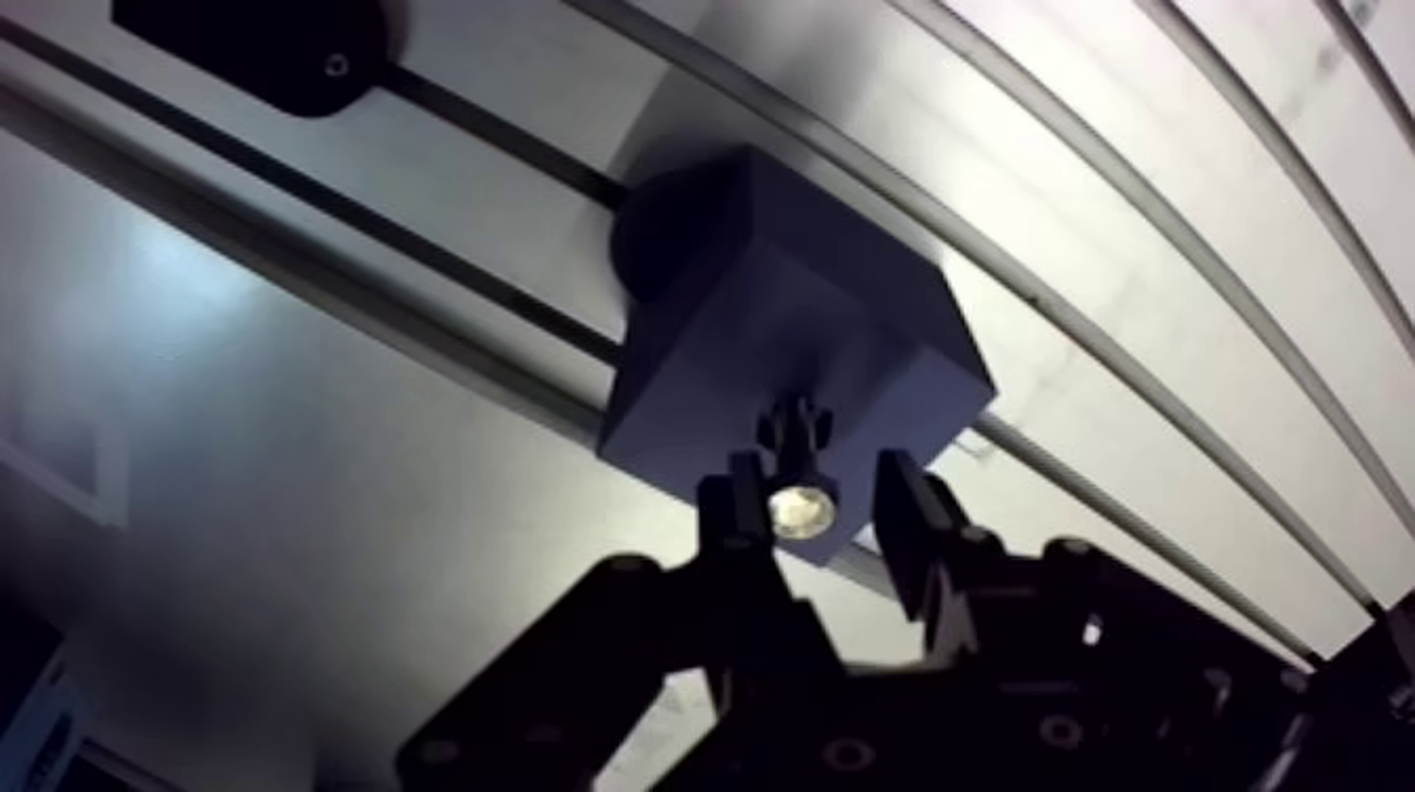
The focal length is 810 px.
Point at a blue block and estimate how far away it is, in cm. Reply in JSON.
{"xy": [792, 306], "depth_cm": 18.0}
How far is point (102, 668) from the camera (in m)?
0.429
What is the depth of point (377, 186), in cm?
24.2
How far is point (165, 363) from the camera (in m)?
0.275
